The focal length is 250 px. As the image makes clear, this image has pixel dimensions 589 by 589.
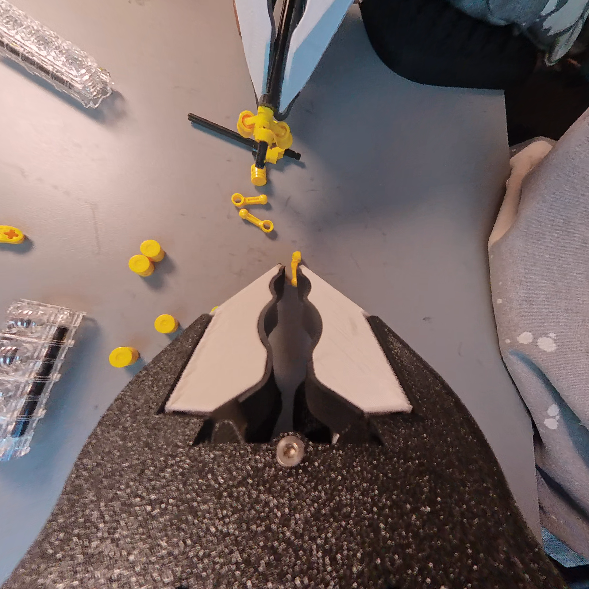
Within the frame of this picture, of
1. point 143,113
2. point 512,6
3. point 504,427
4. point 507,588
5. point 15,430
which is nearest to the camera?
point 507,588

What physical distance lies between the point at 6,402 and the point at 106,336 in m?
0.041

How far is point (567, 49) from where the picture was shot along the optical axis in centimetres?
23.5

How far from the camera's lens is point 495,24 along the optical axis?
8.70 inches

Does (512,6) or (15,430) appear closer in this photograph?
(15,430)

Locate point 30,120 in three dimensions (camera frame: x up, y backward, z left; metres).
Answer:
(0.097, -0.138, 0.147)

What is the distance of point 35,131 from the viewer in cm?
13.7

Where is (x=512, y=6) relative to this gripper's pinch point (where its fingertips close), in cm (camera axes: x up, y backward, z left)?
(21.9, -4.7, -17.7)

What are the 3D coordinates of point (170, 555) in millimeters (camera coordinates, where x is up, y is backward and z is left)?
(-41, -39, 20)

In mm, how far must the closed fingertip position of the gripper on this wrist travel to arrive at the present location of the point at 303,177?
71

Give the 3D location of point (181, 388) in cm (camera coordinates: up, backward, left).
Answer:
(-2.6, -6.9, 3.2)

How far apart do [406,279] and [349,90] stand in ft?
0.519

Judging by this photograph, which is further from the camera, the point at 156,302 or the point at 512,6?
the point at 512,6

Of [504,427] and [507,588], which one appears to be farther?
[504,427]

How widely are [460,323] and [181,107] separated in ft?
0.804

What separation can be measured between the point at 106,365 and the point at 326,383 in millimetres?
120

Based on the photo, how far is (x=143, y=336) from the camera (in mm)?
133

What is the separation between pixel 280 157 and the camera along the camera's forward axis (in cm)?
17.0

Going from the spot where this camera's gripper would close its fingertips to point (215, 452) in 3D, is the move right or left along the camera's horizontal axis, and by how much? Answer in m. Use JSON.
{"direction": "left", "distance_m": 0.017}

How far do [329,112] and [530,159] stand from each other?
0.197 metres

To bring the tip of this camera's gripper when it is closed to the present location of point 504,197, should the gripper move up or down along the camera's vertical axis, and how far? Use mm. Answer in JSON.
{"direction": "up", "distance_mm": 71}

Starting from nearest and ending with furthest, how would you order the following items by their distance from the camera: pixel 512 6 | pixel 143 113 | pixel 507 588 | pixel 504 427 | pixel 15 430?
1. pixel 507 588
2. pixel 15 430
3. pixel 143 113
4. pixel 504 427
5. pixel 512 6

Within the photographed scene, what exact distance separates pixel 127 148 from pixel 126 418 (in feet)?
0.519

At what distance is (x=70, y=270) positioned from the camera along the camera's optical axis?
0.130m

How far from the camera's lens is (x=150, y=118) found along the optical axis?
0.507 feet

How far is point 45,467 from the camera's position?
114mm

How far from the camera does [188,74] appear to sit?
166 mm
